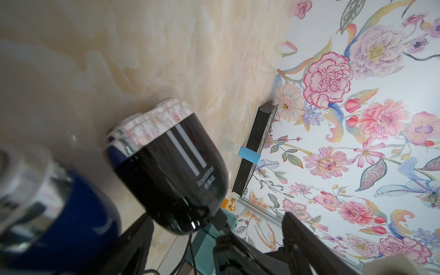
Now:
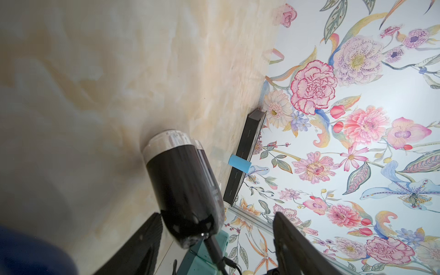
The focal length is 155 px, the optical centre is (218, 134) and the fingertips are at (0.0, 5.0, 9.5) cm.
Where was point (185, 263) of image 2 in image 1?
[197, 239]
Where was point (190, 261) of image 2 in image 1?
[202, 238]
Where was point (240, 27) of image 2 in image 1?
[252, 20]
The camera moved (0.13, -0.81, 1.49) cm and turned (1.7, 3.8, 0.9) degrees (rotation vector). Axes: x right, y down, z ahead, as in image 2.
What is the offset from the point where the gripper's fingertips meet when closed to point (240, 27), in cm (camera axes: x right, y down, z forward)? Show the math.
Match in image 1: (252, 20)
Lens distortion: small
With the camera's turn undone = (252, 20) rotated by (-1.7, -3.8, -0.9) degrees = (239, 28)
Disparity in x = 239 - 240 = -1 px, too small to triangulate
Estimated depth: about 18.9 cm
Right of the camera: about 2.8 cm
Down from the camera: about -12.3 cm
Offset = (right, down, depth) - fingertips = (2.8, -12.3, 18.9) - (0.0, 5.0, 9.5) = (2.8, -17.3, 9.4) cm
Between the fingers? no
